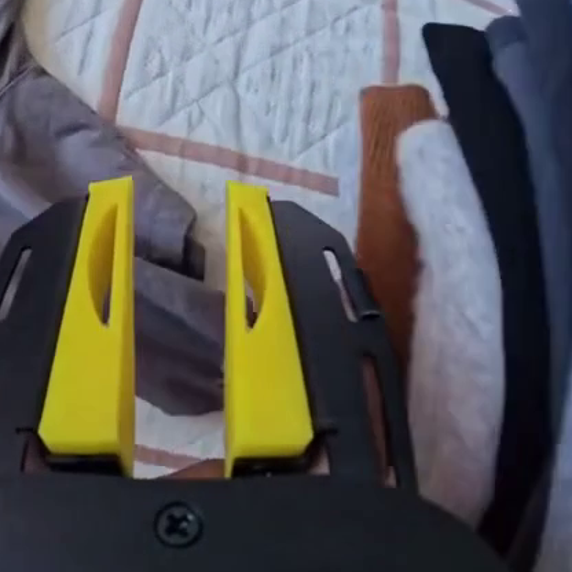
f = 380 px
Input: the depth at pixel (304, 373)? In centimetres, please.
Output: 7.6 cm.
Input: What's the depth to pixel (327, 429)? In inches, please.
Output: 2.7 in.
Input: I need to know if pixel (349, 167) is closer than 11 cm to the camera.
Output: No.
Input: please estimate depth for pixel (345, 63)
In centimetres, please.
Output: 23.4 cm.
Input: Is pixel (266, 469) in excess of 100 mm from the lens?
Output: No.
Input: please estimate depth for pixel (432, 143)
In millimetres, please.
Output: 149 mm.
